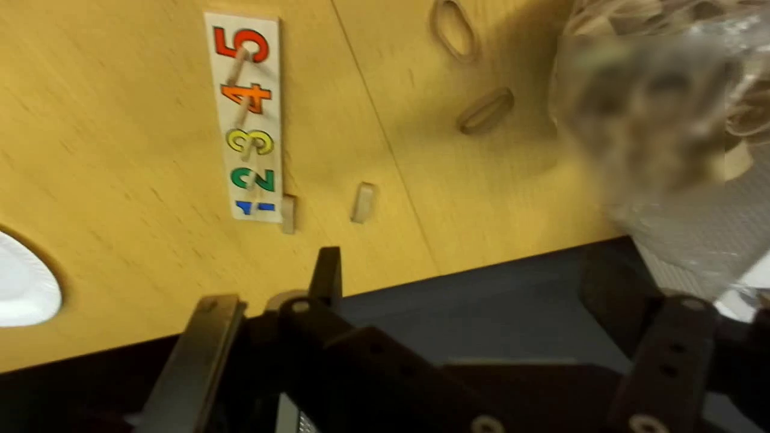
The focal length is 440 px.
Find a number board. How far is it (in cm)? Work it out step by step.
Pixel: (258, 121)
Edge pixels: (218, 118), (281, 115)
Apparent span = sqrt((281 - 218)^2 + (118 - 115)^2) = 63 px
Physical span ≈ 5.4 cm
Distance from the camera = focal length * physical span / apparent span = 440 * 5.4 / 63 = 37.7 cm
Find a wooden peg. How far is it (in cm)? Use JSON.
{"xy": [237, 67], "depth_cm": 34.9}
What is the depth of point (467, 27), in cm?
34.3
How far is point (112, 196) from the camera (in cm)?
45.7
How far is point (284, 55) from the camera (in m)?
0.35
